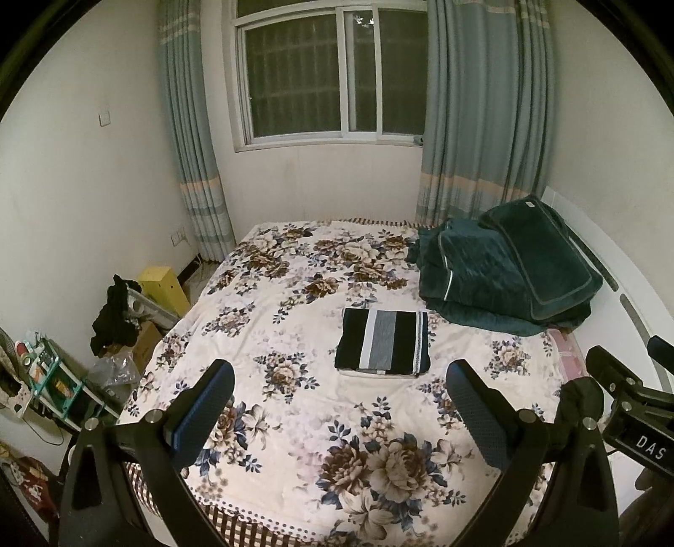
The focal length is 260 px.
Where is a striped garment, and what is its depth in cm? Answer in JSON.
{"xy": [380, 341], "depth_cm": 79.1}
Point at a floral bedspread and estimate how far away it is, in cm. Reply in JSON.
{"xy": [321, 455], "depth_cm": 58.9}
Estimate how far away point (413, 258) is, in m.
1.222
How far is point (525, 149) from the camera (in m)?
1.110
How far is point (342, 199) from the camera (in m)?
1.703
